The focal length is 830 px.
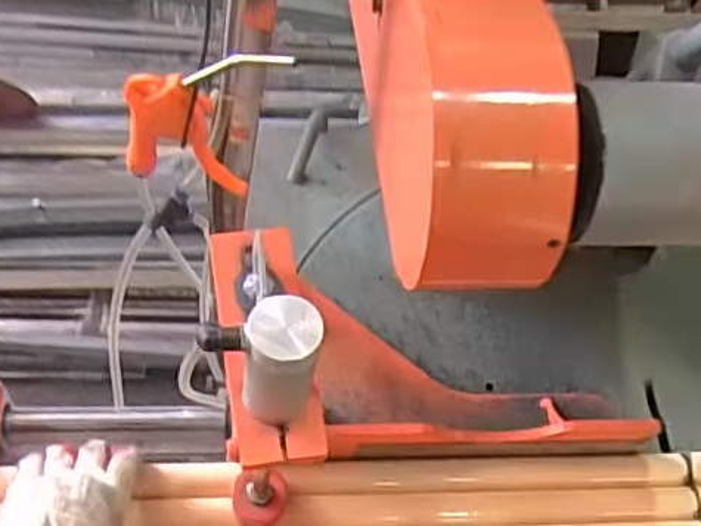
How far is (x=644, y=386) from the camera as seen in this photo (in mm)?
752

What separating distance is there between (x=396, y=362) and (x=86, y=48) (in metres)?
1.159

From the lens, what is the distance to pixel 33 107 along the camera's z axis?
148.6 cm

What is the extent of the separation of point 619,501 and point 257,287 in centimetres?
36.9

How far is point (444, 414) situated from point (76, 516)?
31.7cm

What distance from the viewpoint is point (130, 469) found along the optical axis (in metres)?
0.593

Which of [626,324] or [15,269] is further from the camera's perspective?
[15,269]

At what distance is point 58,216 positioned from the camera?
1.422 metres

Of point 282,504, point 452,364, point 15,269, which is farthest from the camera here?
point 15,269

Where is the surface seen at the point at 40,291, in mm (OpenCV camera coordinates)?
(-543, 50, 1431)

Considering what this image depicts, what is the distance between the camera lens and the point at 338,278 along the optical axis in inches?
30.46

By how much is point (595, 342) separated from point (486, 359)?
0.111 m

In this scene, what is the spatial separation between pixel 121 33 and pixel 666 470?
1.330 meters

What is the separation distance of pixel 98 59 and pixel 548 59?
4.590 feet

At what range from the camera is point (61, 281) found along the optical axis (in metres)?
1.432

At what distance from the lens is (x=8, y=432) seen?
0.703 meters

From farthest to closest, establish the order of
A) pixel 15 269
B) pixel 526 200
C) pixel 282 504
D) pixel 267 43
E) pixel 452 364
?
1. pixel 267 43
2. pixel 15 269
3. pixel 452 364
4. pixel 282 504
5. pixel 526 200

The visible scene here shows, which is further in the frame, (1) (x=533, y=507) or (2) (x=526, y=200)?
(1) (x=533, y=507)

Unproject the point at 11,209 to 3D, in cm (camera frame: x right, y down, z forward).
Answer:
(-58.9, -9.3, 141.6)

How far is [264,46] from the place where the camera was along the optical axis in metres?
1.586

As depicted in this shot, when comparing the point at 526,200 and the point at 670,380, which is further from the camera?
the point at 670,380

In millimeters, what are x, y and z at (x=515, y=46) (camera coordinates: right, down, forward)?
(73, -95, 367)

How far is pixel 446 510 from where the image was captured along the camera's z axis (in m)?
0.649
